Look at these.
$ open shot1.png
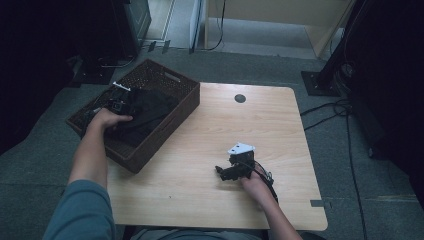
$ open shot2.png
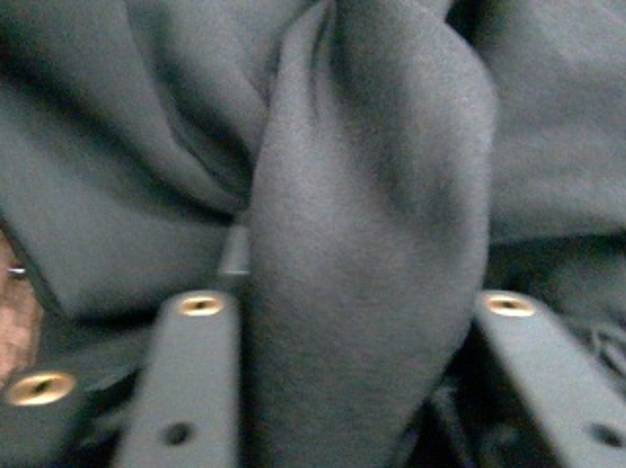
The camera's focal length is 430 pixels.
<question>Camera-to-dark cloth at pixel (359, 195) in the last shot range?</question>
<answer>Maybe 82 mm.</answer>
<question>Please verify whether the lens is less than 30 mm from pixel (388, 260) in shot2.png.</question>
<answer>No.</answer>
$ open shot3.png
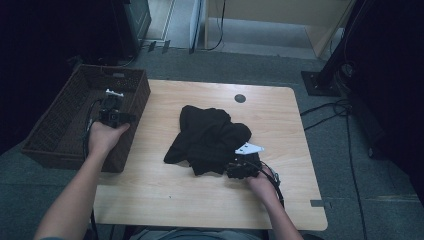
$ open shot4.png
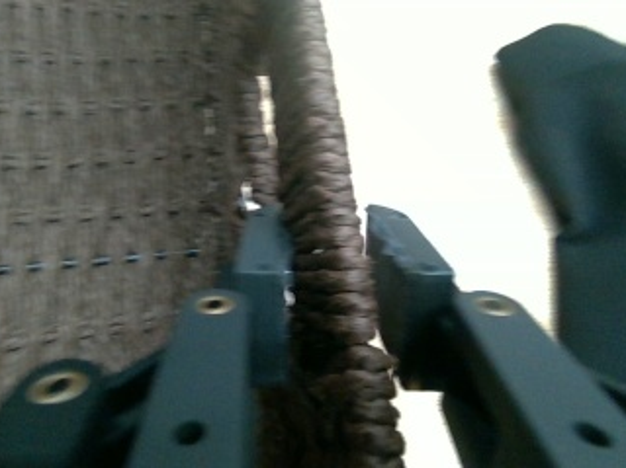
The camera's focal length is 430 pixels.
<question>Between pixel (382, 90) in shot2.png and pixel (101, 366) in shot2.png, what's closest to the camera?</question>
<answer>Pixel (101, 366) in shot2.png, I think.</answer>
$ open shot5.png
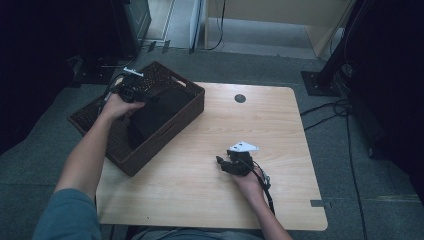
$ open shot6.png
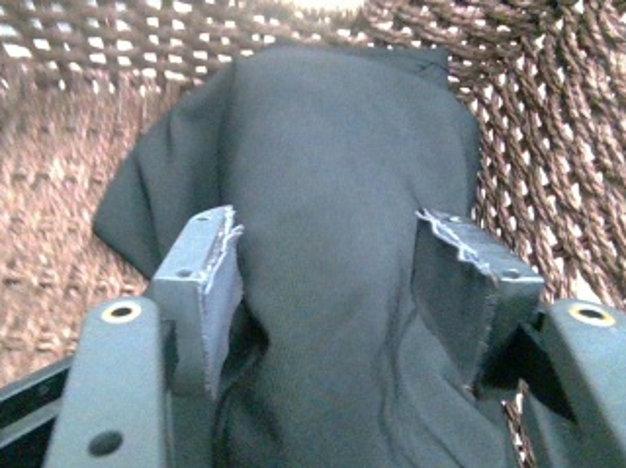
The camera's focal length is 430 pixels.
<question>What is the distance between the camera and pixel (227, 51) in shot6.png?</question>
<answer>The camera is 205 mm from pixel (227, 51) in shot6.png.</answer>
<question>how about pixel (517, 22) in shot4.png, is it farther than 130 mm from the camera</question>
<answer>Yes.</answer>
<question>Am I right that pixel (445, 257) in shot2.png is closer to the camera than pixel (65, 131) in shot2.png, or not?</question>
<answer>Yes.</answer>
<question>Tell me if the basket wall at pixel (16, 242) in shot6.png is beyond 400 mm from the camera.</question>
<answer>No.</answer>
